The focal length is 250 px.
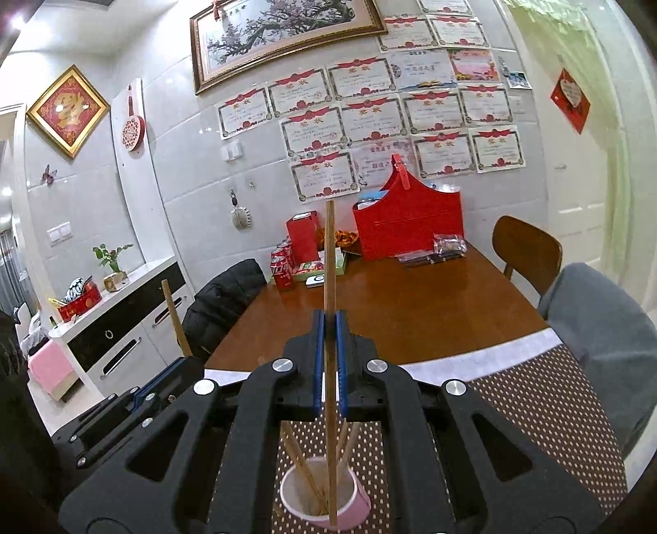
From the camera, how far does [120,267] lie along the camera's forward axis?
1151mm

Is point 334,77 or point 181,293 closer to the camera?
point 334,77

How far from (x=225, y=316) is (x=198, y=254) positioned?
67.5 centimetres

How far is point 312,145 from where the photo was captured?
102.1 cm

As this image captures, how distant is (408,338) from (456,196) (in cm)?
57.5

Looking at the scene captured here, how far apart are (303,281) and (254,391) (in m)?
0.854

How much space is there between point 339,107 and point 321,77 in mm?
166

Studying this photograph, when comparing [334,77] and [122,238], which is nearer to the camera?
[334,77]

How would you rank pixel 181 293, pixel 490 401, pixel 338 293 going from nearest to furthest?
pixel 490 401 < pixel 338 293 < pixel 181 293

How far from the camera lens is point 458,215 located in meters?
0.844

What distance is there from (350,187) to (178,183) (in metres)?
0.927

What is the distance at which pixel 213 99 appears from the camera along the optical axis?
0.986 meters

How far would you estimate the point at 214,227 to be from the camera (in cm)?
123.1

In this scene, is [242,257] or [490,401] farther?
[242,257]

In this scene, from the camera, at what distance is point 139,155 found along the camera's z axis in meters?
1.110

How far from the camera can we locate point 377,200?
90.5 centimetres

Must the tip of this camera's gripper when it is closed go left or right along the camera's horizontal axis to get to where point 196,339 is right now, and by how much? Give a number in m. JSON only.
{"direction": "left", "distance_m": 0.404}

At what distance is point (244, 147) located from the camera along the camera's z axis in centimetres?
106.2

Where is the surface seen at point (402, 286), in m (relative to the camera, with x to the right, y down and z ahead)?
(0.212, 0.096, 0.716)

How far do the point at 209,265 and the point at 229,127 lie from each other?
29.62 inches

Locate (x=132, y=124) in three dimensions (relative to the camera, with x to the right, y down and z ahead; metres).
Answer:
(-1.143, -0.745, 0.990)

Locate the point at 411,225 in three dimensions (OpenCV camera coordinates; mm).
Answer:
(297, -102, 886)

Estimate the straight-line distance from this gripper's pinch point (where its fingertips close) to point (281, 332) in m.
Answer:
0.549

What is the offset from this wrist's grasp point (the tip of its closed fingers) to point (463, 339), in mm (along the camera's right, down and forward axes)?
(271, 138, 314)

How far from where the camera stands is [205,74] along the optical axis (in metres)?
0.927

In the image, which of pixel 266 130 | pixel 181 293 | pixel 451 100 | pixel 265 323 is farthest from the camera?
pixel 181 293

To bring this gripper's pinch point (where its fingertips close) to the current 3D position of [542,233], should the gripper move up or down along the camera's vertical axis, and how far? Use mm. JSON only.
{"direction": "up", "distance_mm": 99}
